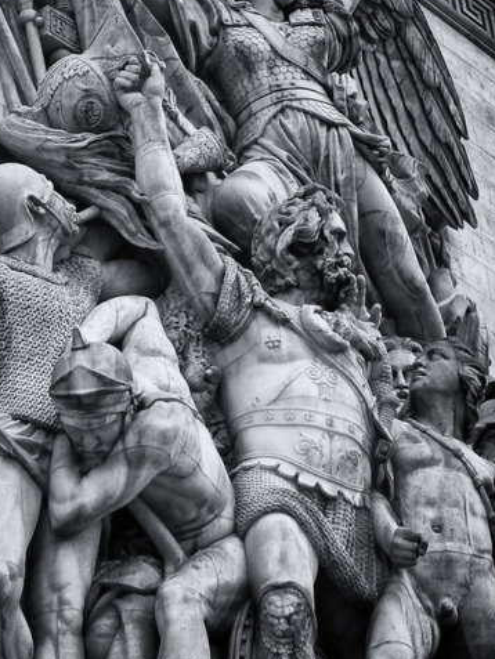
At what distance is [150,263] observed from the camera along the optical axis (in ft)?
32.0

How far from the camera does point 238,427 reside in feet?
30.4

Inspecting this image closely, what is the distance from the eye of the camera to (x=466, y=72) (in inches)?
564

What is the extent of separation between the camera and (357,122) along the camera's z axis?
11580 mm

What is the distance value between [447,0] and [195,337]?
6129 millimetres

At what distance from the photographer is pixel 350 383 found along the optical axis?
940cm

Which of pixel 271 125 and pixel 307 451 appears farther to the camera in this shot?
pixel 271 125

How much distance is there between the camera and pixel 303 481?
892 cm

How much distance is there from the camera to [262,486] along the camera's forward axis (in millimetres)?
8867

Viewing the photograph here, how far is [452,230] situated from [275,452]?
4.30 m

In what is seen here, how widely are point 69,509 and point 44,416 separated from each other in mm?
484

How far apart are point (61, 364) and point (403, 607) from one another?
213 centimetres

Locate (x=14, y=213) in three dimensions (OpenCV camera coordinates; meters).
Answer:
(-1.14, -0.57, 9.15)

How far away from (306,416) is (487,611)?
4.50ft

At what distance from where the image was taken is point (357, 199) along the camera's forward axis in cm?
1119

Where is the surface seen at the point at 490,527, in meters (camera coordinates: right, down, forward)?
(1.26, 1.02, 9.79)

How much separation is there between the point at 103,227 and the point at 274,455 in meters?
1.59

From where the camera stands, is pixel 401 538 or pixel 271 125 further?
pixel 271 125

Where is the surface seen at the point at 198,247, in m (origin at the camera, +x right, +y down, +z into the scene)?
(-0.25, -0.41, 9.51)

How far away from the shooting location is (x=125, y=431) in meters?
8.37
